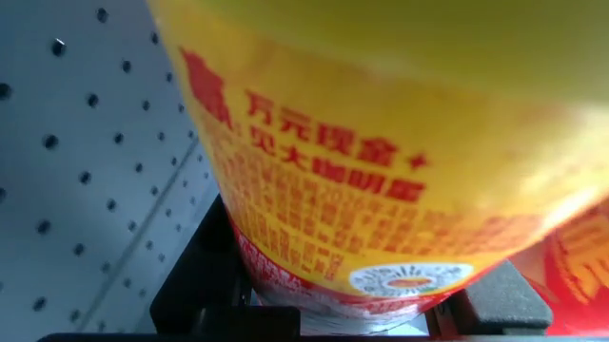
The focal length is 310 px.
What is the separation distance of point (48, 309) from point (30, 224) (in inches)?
1.67

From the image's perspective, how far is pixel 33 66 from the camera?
10.5cm

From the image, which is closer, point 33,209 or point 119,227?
point 33,209

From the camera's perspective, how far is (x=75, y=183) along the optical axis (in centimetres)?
13.3

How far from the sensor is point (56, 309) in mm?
137

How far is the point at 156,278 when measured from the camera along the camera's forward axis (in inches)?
8.63

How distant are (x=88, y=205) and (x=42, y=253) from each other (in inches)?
1.03

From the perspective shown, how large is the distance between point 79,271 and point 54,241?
2.5 centimetres

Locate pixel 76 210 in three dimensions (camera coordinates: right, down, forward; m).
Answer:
(-0.100, 0.014, 0.137)

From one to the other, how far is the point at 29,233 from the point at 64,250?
0.80 inches

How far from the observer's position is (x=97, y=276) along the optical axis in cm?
15.9

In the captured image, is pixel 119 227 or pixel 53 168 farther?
pixel 119 227

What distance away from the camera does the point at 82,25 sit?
0.120 metres

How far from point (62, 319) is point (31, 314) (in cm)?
1.9

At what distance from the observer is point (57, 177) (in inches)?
4.88

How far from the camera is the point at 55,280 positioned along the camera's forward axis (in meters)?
0.133

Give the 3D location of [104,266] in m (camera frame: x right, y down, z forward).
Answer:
(-0.104, 0.046, 0.162)

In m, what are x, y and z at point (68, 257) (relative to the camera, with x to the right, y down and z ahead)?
(-0.104, 0.035, 0.137)

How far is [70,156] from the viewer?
0.421 ft
